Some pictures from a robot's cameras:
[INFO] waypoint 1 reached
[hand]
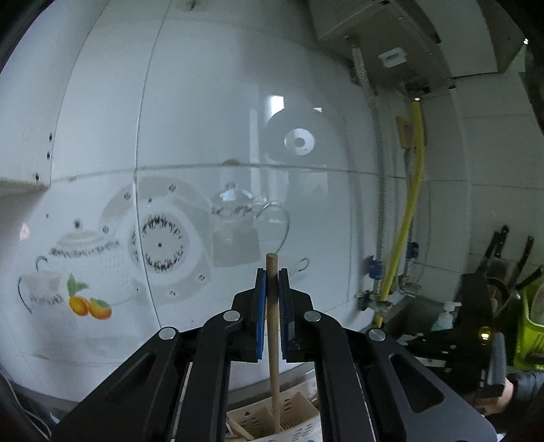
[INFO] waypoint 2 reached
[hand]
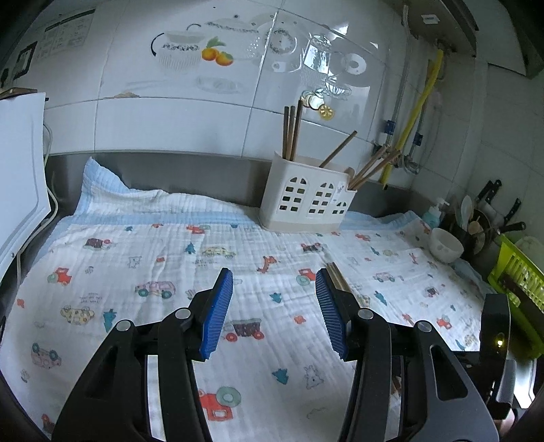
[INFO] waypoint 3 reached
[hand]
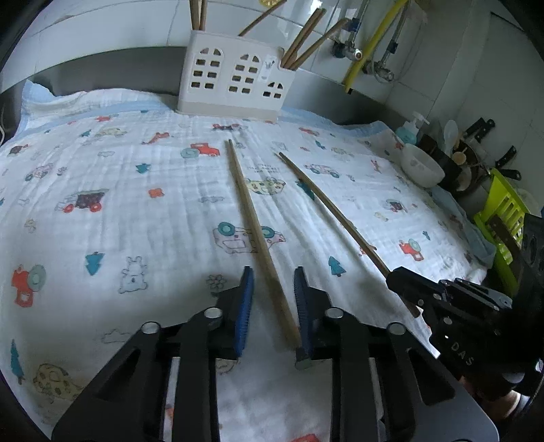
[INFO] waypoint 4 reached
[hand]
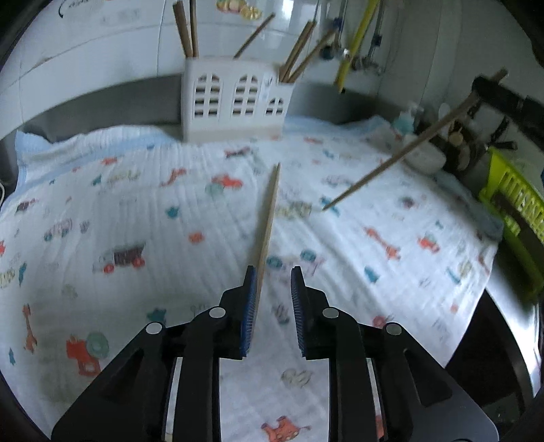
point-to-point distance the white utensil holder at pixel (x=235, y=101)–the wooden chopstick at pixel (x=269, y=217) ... 0.207 metres
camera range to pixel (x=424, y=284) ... 0.175 metres
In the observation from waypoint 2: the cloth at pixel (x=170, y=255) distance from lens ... 0.277 metres
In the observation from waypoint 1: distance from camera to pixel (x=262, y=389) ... 0.277 metres
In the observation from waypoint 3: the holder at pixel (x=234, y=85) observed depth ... 0.280 metres
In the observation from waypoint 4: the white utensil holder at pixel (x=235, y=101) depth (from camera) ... 0.288 metres
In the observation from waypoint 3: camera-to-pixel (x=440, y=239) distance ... 0.267 metres
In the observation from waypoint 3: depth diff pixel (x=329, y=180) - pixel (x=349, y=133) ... -0.212 metres
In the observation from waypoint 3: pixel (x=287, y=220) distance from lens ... 0.184 metres
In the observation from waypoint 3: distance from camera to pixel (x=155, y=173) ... 0.174 metres
